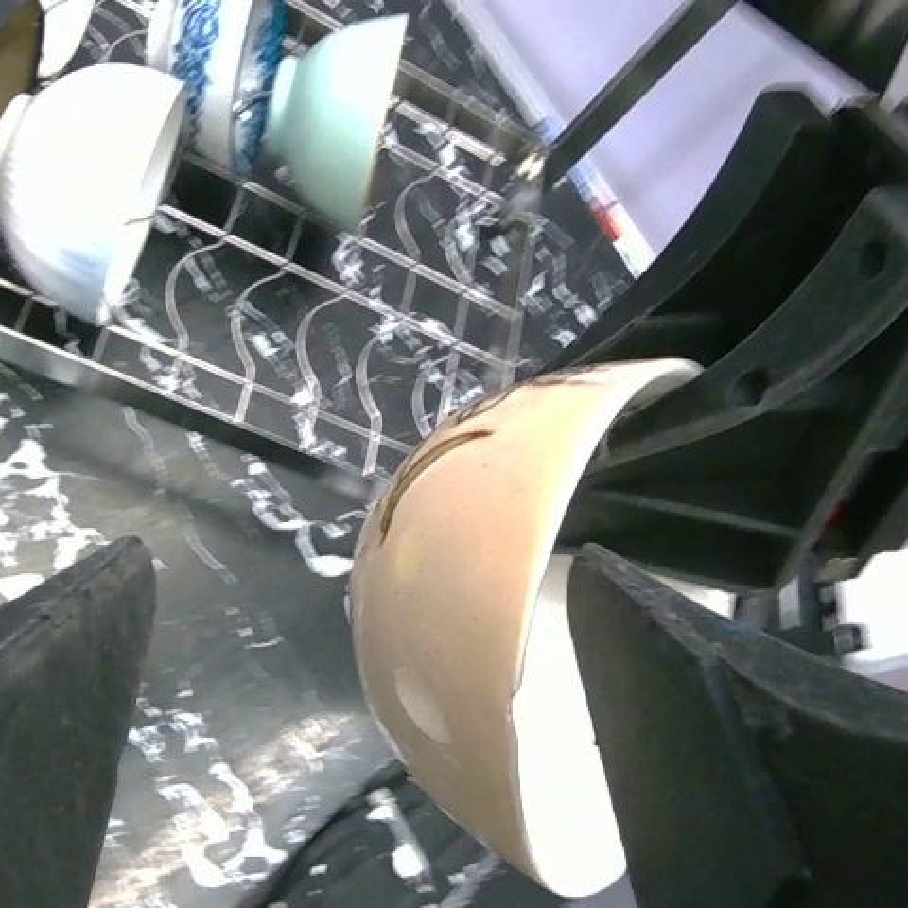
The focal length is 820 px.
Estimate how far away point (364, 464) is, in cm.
50.2
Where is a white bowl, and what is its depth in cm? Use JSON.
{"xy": [82, 159], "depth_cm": 33.1}
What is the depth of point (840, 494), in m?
0.18
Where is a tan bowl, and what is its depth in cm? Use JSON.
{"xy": [460, 576], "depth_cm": 15.1}
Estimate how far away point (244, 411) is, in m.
0.48
